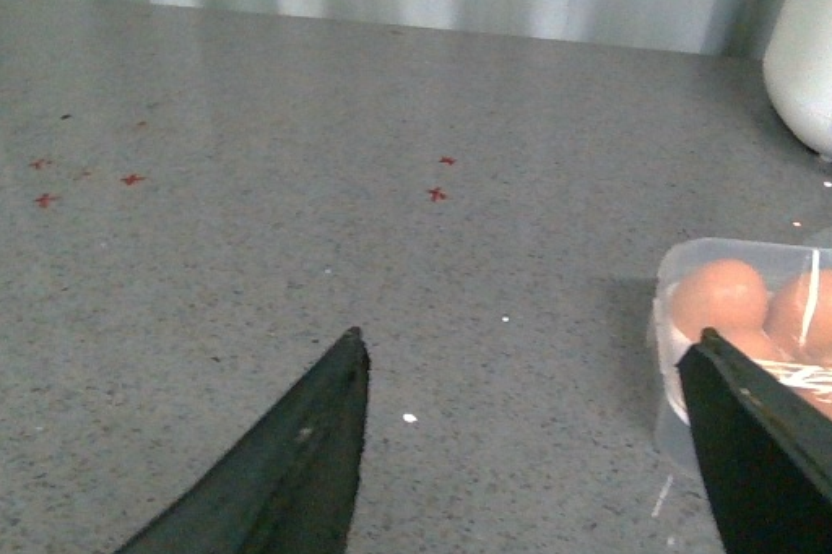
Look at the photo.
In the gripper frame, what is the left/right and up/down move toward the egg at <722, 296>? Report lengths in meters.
Right: 0.107 meters and down: 0.107 meters
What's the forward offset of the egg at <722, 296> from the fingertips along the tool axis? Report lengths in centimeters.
15.6 centimeters
